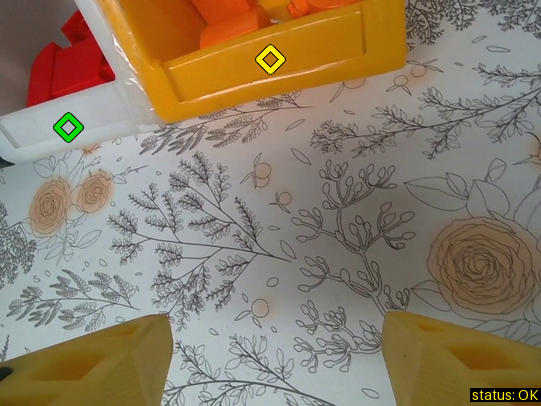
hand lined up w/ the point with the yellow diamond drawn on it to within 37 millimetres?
No
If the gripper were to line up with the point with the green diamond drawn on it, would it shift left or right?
Left
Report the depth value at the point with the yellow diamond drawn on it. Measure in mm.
140 millimetres
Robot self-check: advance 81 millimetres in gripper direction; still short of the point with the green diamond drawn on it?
Yes
